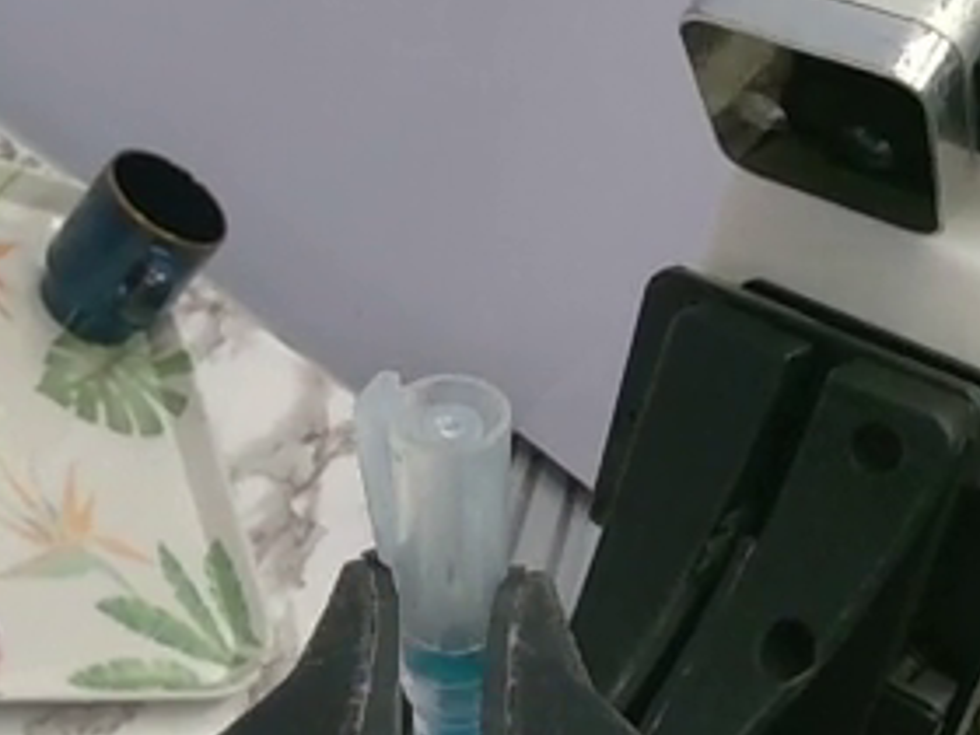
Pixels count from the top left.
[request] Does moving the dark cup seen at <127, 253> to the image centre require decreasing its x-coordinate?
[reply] No.
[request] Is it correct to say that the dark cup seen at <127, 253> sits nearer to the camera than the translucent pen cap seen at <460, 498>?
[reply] No.
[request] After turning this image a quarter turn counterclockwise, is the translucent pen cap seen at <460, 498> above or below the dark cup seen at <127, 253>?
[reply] Above.
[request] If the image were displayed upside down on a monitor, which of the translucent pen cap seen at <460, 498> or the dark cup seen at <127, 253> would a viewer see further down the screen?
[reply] The dark cup.
